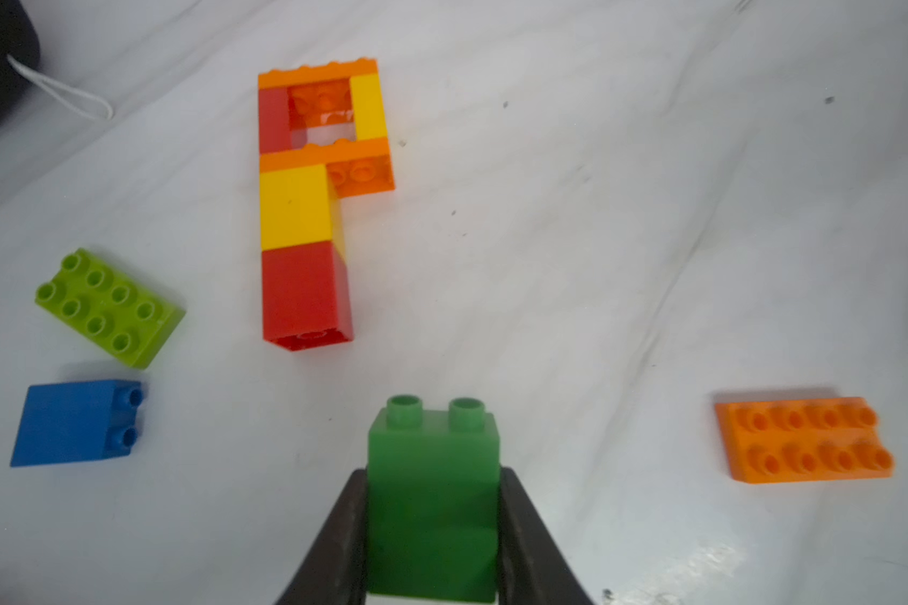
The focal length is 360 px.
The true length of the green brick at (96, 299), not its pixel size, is 0.066 meters.
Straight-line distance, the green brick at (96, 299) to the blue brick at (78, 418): 0.054 meters.
